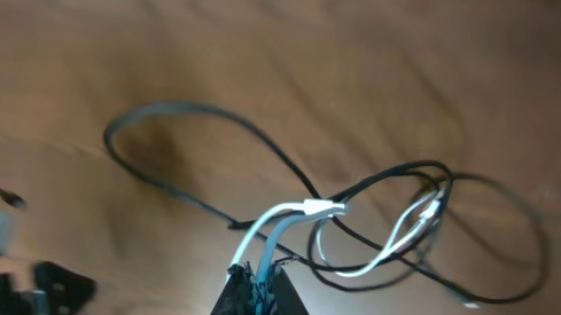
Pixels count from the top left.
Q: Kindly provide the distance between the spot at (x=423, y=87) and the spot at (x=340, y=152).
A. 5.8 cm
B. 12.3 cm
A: B
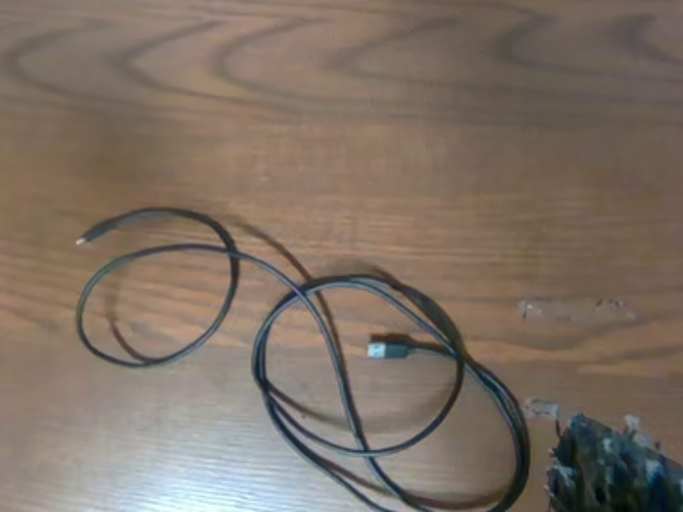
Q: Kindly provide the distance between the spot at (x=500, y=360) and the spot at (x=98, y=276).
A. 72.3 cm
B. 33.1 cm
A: B
